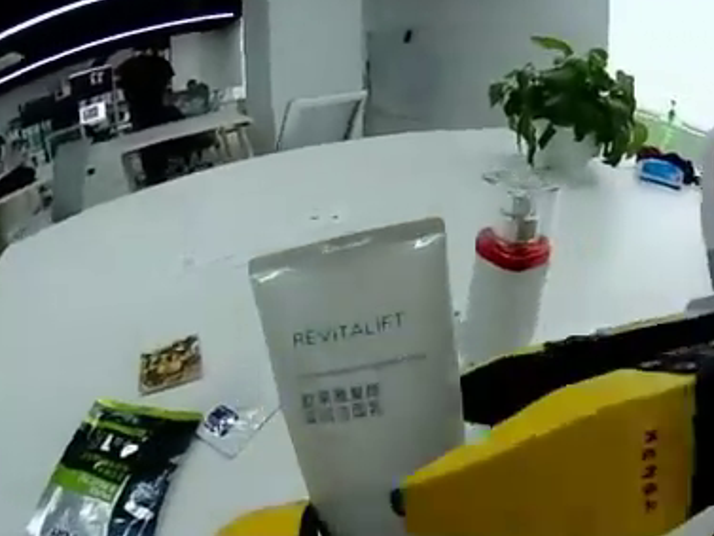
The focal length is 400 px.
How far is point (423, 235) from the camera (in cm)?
9.3
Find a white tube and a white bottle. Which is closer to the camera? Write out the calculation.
White tube: pixel (357, 305), depth ≈ 9.1 cm
White bottle: pixel (512, 247), depth ≈ 21.4 cm
Comparison: 9.1 < 21.4
Answer: white tube
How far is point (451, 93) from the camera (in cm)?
277.0
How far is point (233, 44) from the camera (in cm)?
434.3
